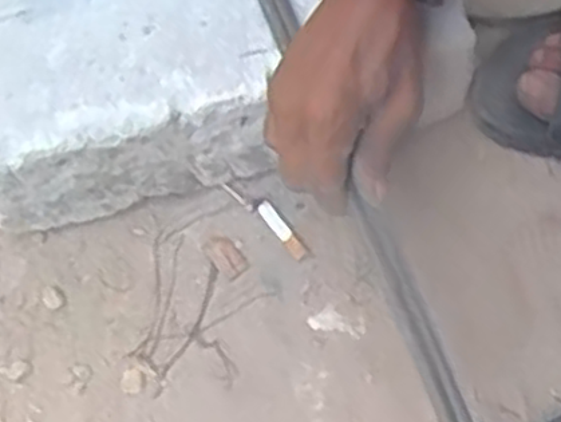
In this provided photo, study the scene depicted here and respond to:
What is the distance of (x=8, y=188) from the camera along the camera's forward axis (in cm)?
56.6

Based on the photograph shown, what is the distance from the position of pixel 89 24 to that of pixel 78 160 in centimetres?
8.8

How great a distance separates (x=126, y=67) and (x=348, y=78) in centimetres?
15.6

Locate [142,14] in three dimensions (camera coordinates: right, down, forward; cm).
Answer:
(-8.4, -12.1, 56.8)

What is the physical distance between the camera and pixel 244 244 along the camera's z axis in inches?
23.92

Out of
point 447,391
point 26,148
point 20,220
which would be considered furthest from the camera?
point 20,220

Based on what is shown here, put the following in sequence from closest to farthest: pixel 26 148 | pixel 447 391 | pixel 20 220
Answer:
pixel 447 391
pixel 26 148
pixel 20 220

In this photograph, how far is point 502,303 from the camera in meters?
0.58

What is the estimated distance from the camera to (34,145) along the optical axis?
1.766 ft

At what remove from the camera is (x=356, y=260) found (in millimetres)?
601

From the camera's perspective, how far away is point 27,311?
608mm

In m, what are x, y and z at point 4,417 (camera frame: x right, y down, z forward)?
(-0.171, 0.128, 0.581)

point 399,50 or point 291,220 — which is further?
point 291,220

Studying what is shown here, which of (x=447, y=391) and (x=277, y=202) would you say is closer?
(x=447, y=391)

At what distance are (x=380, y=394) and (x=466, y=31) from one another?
9.08 inches

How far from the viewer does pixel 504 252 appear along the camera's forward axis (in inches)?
23.55

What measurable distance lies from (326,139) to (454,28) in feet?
0.45

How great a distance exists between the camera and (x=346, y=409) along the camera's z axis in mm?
559

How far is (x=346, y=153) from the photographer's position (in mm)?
479

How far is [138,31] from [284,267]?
175 millimetres

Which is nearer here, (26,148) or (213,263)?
(26,148)

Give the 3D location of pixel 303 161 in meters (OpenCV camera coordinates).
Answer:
(0.013, -0.027, 0.492)

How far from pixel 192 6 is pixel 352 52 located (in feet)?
0.45
